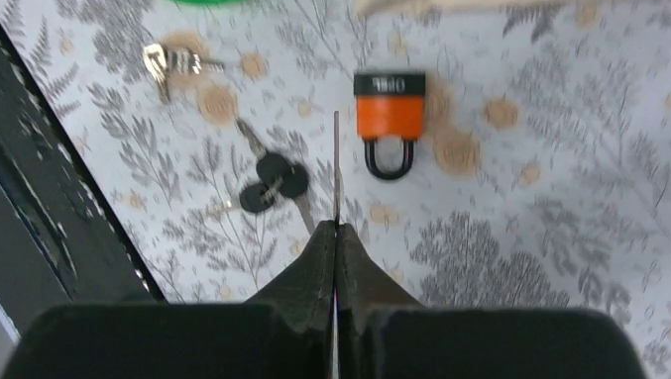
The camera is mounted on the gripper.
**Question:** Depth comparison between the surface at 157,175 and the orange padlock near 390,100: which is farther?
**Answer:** surface at 157,175

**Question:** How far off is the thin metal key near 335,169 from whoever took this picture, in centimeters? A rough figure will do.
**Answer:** 30

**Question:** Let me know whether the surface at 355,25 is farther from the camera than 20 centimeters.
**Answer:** yep

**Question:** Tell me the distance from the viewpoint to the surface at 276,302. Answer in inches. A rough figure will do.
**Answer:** 3

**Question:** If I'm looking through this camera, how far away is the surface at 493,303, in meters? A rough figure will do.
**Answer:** 0.30

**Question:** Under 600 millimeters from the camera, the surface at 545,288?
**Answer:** yep

